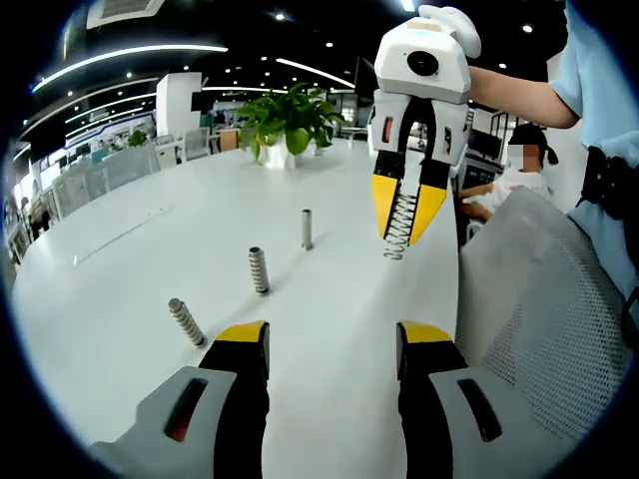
**Question:** Estimate depth: the surface at (x=470, y=330).
A: 9 cm
B: 19 cm
C: 6 cm
D: 13 cm
**Answer:** B

**Question:** what's the real distance the surface at (x=183, y=382) to the surface at (x=434, y=250)
A: 235 cm
B: 35 cm
C: 125 cm
D: 66 cm
**Answer:** B

**Question:** How far from the camera would you say the surface at (x=478, y=94) is?
A: 8 cm
B: 16 cm
**Answer:** B

**Question:** Say which is nearer to the lens: the surface at (x=305, y=383) or the surface at (x=434, y=250).
A: the surface at (x=434, y=250)
B: the surface at (x=305, y=383)
**Answer:** B

